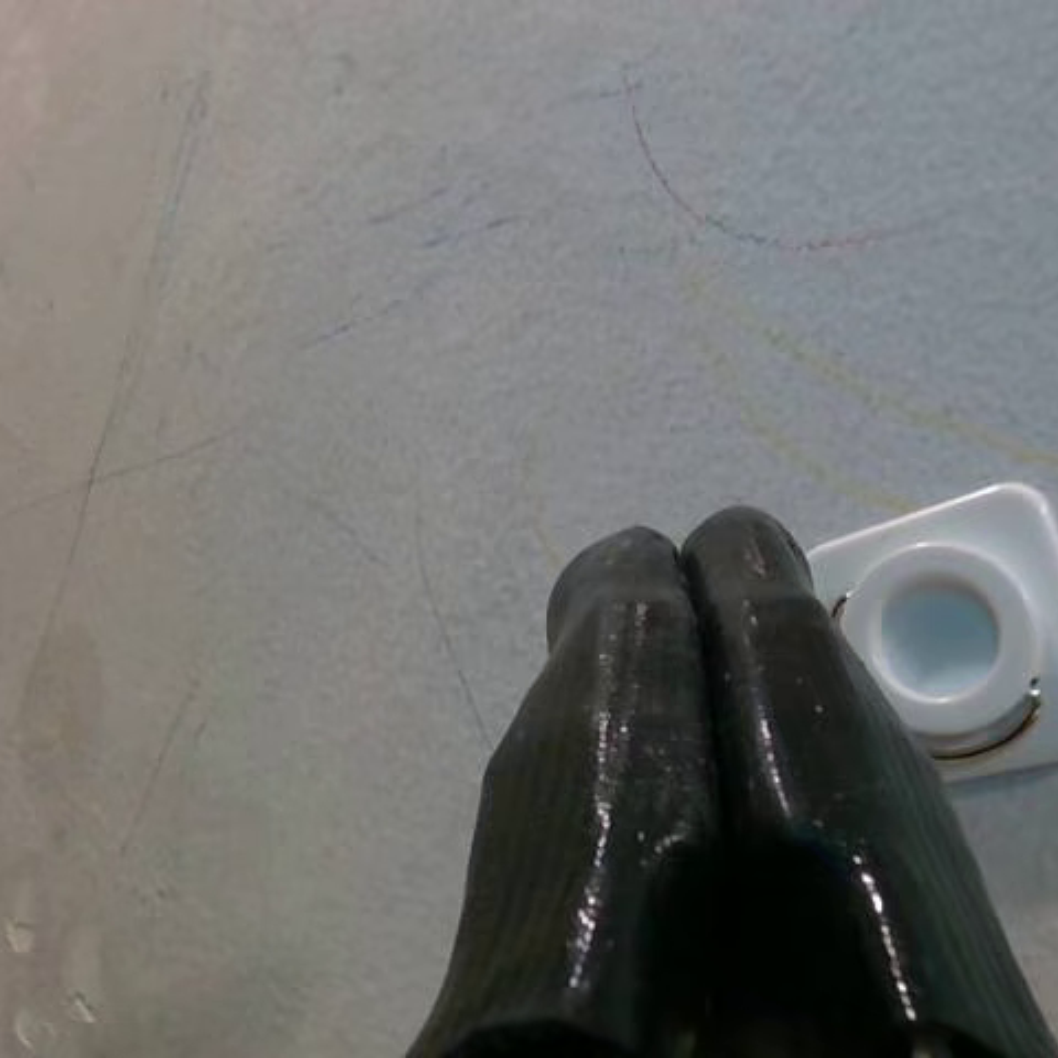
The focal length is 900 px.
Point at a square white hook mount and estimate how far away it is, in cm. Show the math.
Location: (959, 600)
Edge pixels: (919, 512), (1017, 767)
Span in the image = √((1017 - 919)² + (767 - 512)²) = 273 px
Real span ≈ 4.0 cm
Depth = focal length · real span / span in the image = 900 · 4.0 / 273 = 13.2 cm
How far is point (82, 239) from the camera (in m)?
0.323
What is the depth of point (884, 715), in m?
0.067
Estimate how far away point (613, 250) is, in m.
0.189
